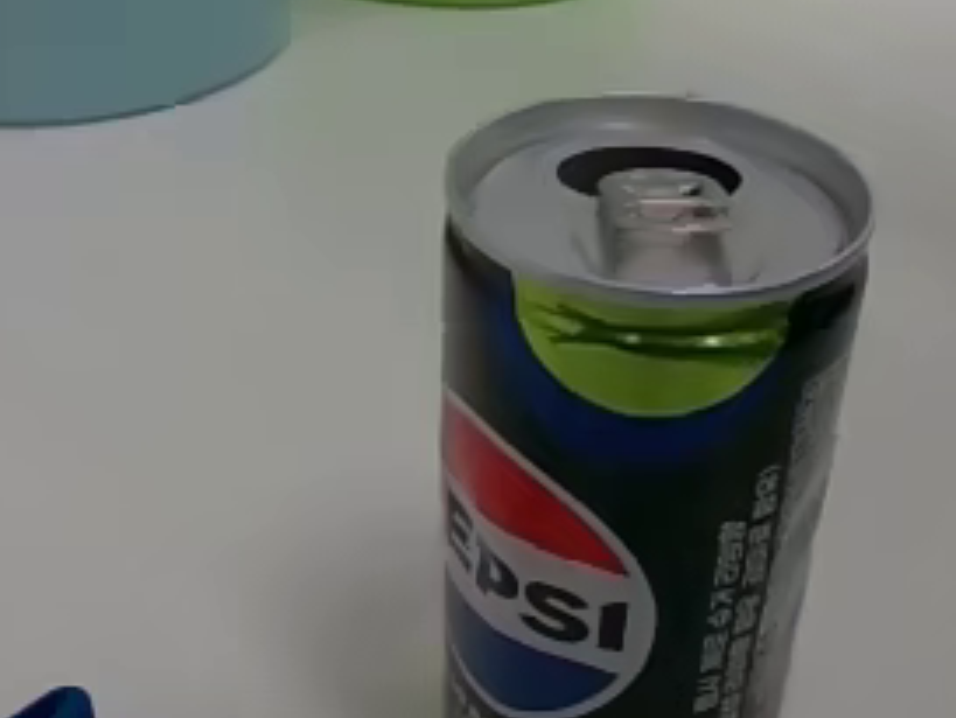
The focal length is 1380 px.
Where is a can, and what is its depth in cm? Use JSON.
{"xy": [646, 366], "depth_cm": 15.2}
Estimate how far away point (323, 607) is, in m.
0.247
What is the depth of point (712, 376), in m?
0.153
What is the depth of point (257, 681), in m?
0.231
